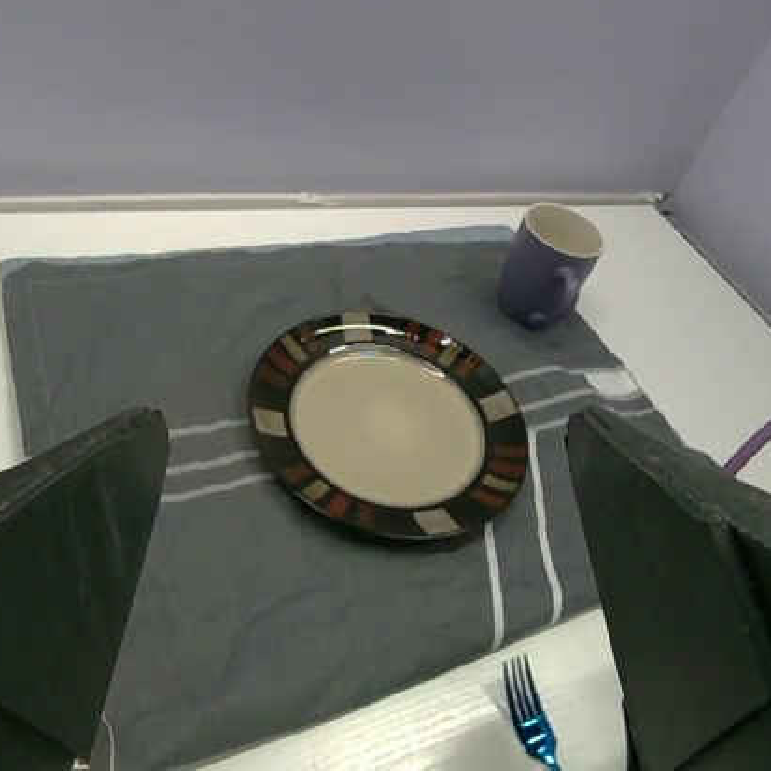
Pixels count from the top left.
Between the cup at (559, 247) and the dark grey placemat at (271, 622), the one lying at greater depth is the cup.
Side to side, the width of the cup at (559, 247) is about 77 mm.
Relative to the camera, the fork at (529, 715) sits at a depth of 451 mm.
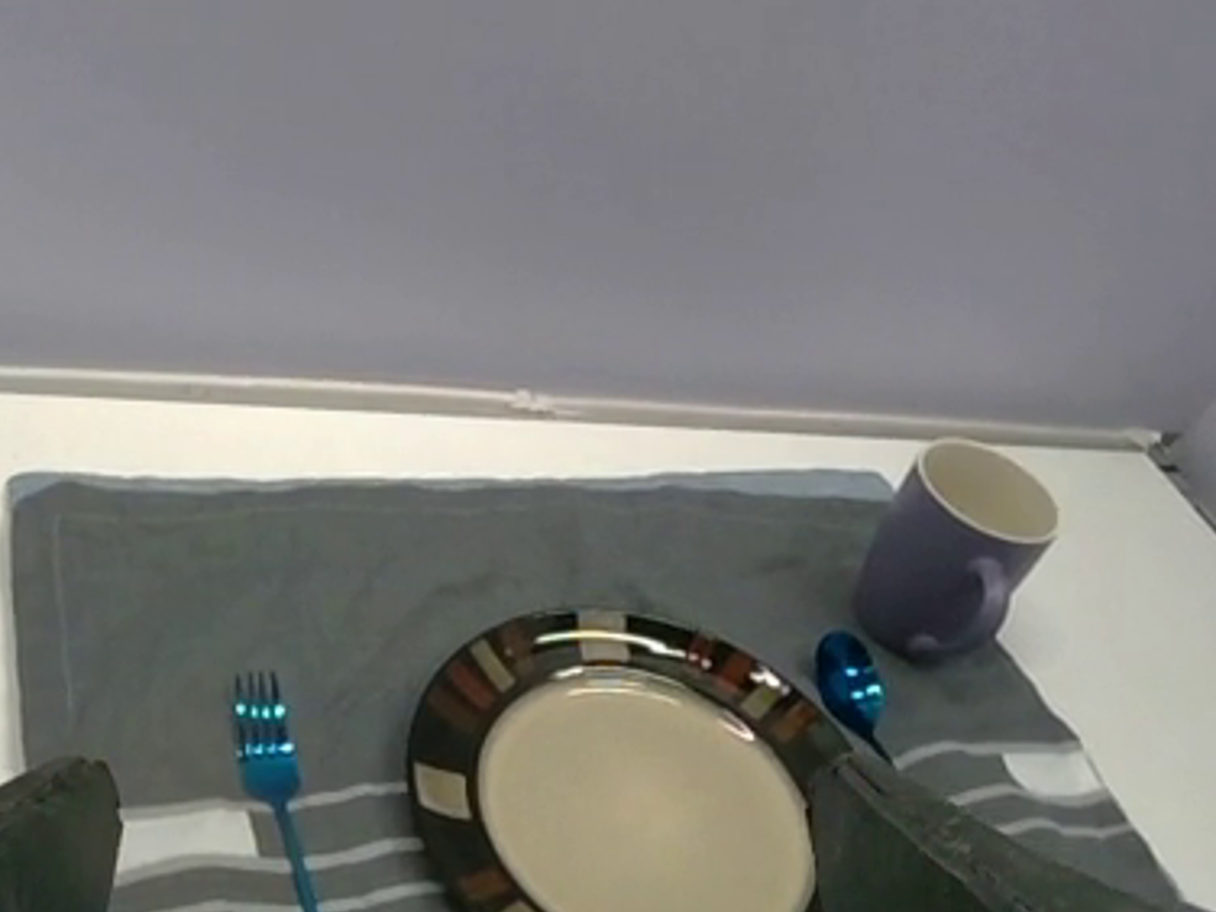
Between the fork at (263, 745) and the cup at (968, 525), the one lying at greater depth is the cup.
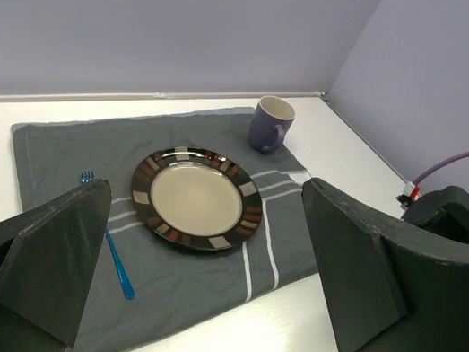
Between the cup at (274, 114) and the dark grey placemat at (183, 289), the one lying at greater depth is the cup.
